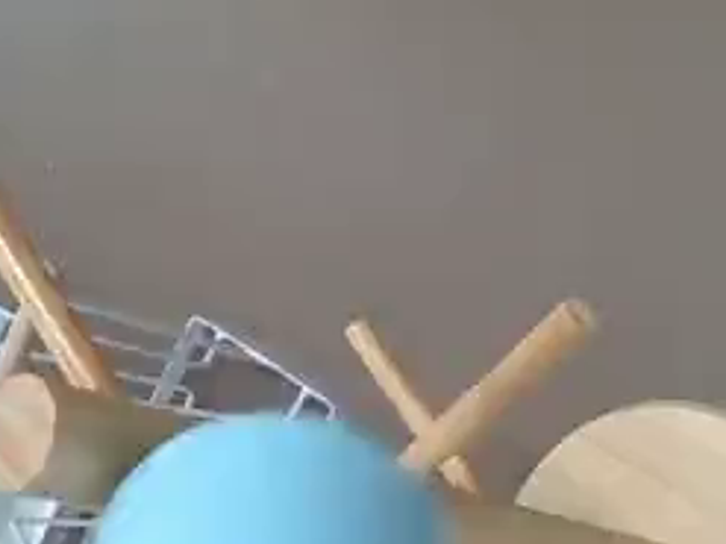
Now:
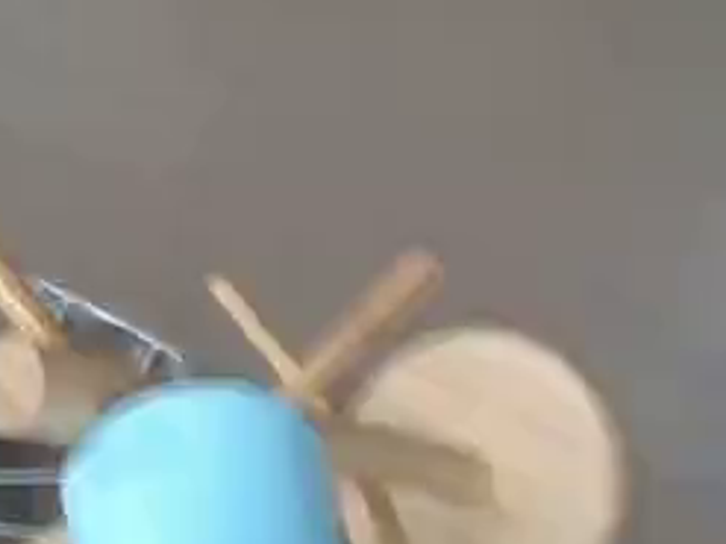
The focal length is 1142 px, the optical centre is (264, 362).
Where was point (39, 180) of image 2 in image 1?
[206, 209]
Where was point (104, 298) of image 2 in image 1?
[262, 340]
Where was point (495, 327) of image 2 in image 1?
[698, 402]
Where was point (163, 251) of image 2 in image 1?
[326, 289]
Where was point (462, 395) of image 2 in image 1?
[651, 476]
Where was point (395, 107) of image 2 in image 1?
[594, 137]
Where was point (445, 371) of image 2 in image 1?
[631, 446]
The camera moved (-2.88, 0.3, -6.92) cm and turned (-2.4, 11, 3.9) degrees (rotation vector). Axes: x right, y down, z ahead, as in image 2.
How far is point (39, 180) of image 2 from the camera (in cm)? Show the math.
In image 1: (206, 209)
Lens distortion: small
With the camera's turn undone = (206, 209) rotated by (2.4, -11, -3.9) degrees = (-32, 167)
Shift in x = -32 - 39 = -71 px
Pixels from centre = -32 - 264 = -296 px
Depth = (focal length * move right - pixels from centre * move ahead) / shift = (1142 * (-2.88) - (-296) * (-6.92)) / (-71) = (-3288.96 - 2048.32) / (-71) = -5337.28 / (-71) = 75.2 cm
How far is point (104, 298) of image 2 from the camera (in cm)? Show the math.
In image 1: (262, 340)
Lens distortion: small
With the camera's turn undone = (262, 340) rotated by (2.4, -11, -3.9) degrees = (37, 299)
Shift in x = 37 - 104 = -67 px
Pixels from centre = 37 - 264 = -227 px
Depth = (focal length * move right - pixels from centre * move ahead) / shift = (1142 * (-2.88) - (-227) * (-6.92)) / (-67) = (-3288.96 - 1570.84) / (-67) = -4859.8 / (-67) = 72.5 cm
